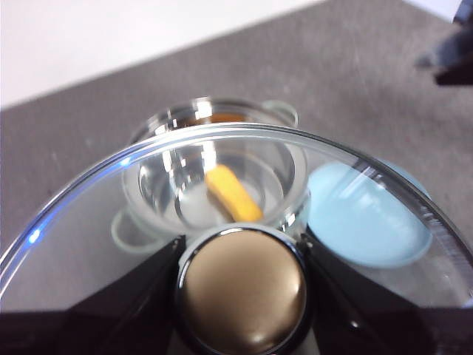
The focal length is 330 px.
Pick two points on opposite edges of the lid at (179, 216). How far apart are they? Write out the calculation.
Physical size ≈ 19.0 cm
Endpoints: (35, 218), (442, 213)
Apparent size = √((442 - 35)² + (218 - 213)²) = 407 px
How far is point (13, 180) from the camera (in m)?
0.58
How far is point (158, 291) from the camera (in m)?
0.10
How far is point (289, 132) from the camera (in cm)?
18.7
